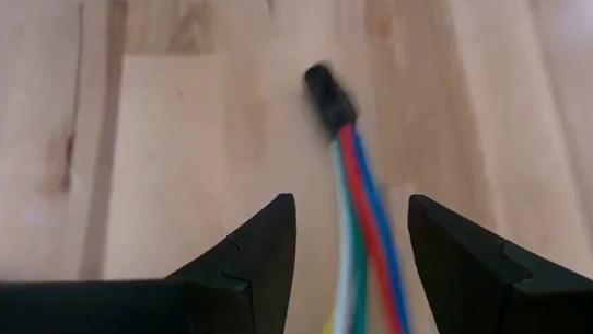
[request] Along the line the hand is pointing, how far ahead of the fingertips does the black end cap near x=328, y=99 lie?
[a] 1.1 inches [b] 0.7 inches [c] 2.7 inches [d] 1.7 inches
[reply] c
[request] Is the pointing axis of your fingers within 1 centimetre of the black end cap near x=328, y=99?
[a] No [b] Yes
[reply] a
